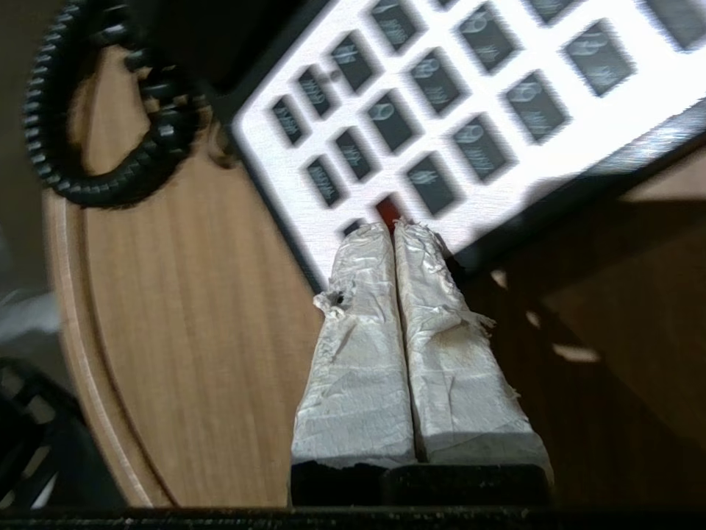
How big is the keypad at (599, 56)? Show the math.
Physical span ~ 1.3 cm
Edges: (583, 33), (618, 82)
Apparent span = sqrt((618 - 583)**2 + (82 - 33)**2) = 60 px
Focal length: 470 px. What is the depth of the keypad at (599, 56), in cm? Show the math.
Depth = focal length * physical span / apparent span = 470 * 1.3 / 60 = 10.2 cm
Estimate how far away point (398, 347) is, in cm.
8.6
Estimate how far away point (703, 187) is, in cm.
12.8
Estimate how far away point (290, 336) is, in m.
0.19
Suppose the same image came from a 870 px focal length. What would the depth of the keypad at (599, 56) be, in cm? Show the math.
Depth = focal length * physical span / apparent span = 870 * 1.3 / 60 = 18.9 cm
